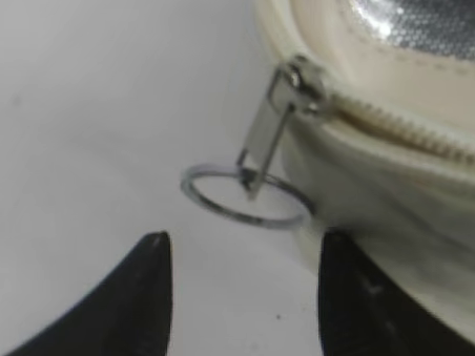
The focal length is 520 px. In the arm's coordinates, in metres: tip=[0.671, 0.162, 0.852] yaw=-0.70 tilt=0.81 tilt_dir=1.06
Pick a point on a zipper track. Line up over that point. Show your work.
Zipper track: pixel (422, 138)
Where the gripper would land: (288, 313)
Offset right in the picture ≈ 0.037 m
Offset up in the picture ≈ 0.017 m
Picture right, in the arm's axes = (cos(yaw), sin(yaw)) = (cos(-0.70), sin(-0.70)) = (0.765, -0.644)
Picture up, in the arm's axes = (-sin(yaw), cos(yaw)) = (0.644, 0.765)
Move = offset right × picture right + offset up × picture up = 0.037 × (0.765, -0.644) + 0.017 × (0.644, 0.765) = (0.039, -0.011) m
Goal = tip + move = (0.671, 0.162) + (0.039, -0.011) = (0.710, 0.151) m
Distance to move = √(0.039² + (-0.011)²) = 0.041 m
Lined up to begin with (within 0.02 m)? 0.041 ≥ 0.02, so no
